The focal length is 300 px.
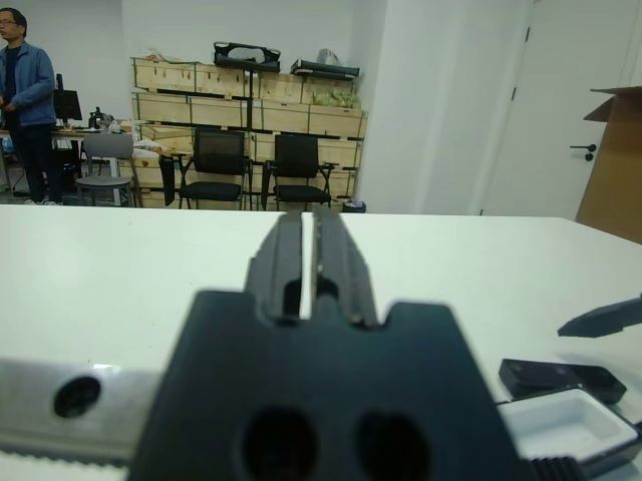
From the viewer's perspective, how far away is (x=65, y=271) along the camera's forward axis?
0.339m

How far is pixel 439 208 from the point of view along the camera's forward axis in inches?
116.38

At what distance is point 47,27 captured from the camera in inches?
106.76

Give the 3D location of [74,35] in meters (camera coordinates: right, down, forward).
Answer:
(-2.244, -2.009, 2.777)

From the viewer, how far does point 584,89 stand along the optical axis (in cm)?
185.6

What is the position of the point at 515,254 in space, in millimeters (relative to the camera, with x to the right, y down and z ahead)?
(362, 20, 511)

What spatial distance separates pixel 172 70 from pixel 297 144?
45.72 inches

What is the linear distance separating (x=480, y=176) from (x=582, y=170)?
3.213ft

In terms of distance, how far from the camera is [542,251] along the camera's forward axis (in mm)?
538

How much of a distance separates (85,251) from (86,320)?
0.171m

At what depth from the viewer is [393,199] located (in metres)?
2.894

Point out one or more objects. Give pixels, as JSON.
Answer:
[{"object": "person", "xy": [20, 89]}]

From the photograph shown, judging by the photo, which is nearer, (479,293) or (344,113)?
(479,293)

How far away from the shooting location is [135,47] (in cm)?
268.6

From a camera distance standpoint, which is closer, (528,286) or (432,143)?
(528,286)

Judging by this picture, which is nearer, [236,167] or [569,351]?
[569,351]

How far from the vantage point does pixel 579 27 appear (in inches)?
73.08

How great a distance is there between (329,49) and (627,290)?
3181 millimetres
